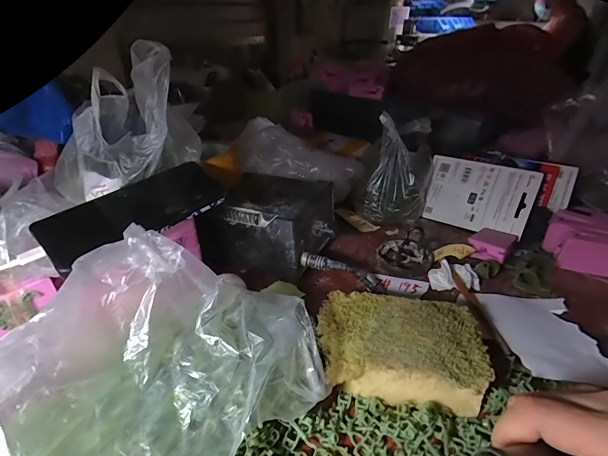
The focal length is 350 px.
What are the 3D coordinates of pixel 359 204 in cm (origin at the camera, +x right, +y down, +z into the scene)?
(8.7, -3.7, 55.3)

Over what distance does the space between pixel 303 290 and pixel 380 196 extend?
205 millimetres

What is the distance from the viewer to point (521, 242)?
495mm

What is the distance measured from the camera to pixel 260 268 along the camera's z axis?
0.43m

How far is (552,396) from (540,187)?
0.41 metres

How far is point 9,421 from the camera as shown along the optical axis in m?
0.17

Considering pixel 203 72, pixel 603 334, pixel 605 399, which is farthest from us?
pixel 203 72

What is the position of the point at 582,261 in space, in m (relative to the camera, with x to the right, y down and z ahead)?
(0.354, 0.042, 0.448)

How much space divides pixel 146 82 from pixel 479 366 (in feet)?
1.27

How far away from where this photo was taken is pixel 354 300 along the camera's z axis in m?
0.34

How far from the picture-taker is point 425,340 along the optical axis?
0.30 meters

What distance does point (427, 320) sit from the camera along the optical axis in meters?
0.32

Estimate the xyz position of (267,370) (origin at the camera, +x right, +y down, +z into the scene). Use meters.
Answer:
(-0.023, 0.092, 0.229)

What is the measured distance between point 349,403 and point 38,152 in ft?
1.61

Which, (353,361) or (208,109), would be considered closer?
(353,361)

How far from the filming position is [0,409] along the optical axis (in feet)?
0.54

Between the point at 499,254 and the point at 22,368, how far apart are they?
468 mm

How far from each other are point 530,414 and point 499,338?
0.561 feet

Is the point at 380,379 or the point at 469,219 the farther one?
the point at 469,219

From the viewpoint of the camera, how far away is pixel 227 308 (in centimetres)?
28.2

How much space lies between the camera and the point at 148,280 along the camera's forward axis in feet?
0.77

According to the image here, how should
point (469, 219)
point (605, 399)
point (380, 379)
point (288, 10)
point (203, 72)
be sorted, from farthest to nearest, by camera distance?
point (288, 10), point (203, 72), point (469, 219), point (380, 379), point (605, 399)
